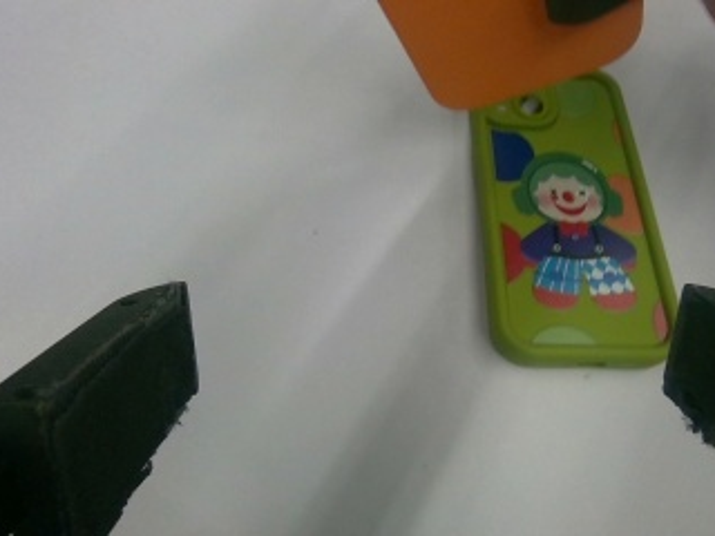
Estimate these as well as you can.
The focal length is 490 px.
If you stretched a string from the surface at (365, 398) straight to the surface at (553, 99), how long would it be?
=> 16.7 centimetres.
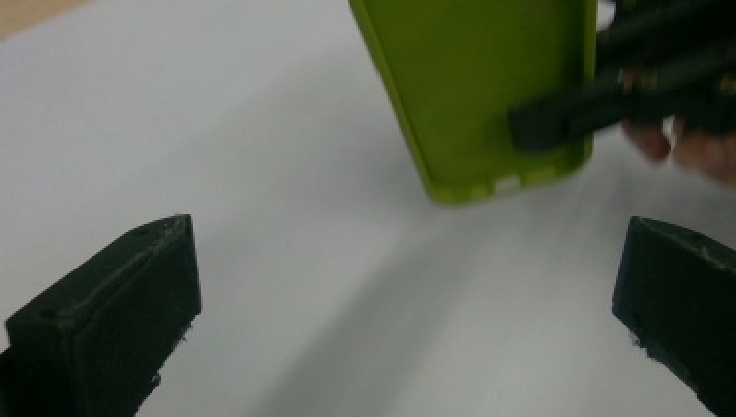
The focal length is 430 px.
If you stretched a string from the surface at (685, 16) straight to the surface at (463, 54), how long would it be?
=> 8.7 centimetres.
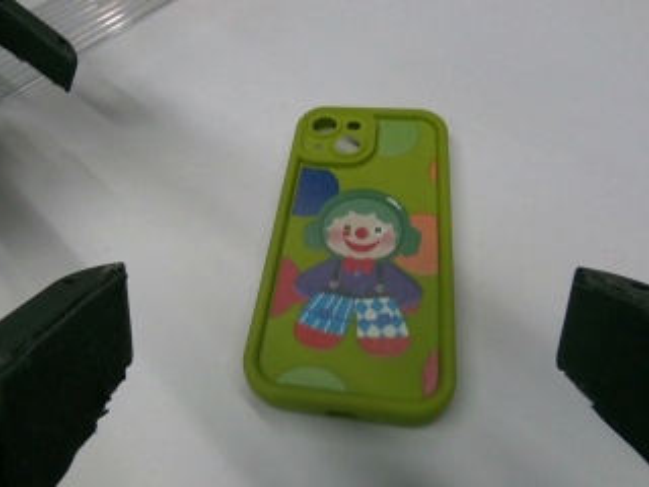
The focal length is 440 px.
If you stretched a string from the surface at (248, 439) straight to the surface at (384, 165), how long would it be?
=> 13.1 centimetres.
